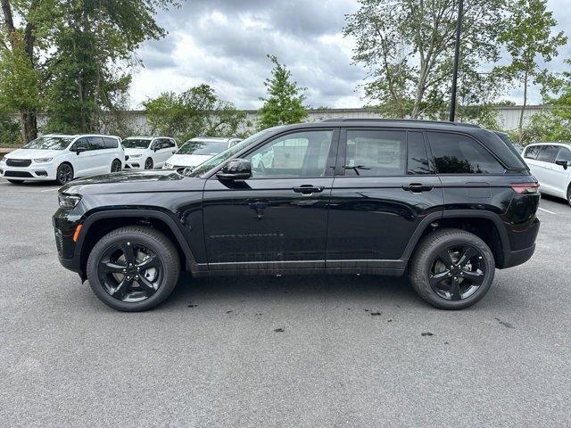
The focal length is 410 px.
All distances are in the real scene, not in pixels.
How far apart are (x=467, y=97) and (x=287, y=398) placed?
2601cm

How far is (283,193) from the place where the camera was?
3699 mm

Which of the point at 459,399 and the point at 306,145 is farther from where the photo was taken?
the point at 306,145

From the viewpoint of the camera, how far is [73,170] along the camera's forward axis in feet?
43.6

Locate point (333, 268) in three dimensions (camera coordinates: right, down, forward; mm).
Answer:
(459, 528, 3914)

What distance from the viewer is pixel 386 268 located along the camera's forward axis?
3938mm

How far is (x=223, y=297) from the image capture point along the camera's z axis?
420 cm

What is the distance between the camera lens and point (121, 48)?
71.6 ft

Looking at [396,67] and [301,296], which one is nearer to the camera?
[301,296]

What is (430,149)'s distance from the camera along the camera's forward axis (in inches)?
156

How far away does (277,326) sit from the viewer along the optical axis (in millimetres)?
3553

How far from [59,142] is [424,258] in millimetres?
13218

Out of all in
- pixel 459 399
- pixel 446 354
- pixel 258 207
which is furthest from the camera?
pixel 258 207

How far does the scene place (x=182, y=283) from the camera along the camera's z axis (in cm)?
461

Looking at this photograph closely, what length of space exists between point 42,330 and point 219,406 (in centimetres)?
191

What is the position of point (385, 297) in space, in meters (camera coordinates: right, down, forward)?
(1.05, 0.87, 4.26)

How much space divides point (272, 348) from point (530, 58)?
2095 cm

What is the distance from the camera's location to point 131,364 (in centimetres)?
294

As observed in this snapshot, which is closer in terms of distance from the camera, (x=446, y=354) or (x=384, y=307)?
(x=446, y=354)

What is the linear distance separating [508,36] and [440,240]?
19168 millimetres

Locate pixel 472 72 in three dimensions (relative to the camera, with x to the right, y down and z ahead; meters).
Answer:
(10.80, -8.17, 23.52)

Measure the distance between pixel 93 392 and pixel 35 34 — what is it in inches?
811

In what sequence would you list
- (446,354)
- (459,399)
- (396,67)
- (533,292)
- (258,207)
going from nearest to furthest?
1. (459,399)
2. (446,354)
3. (258,207)
4. (533,292)
5. (396,67)
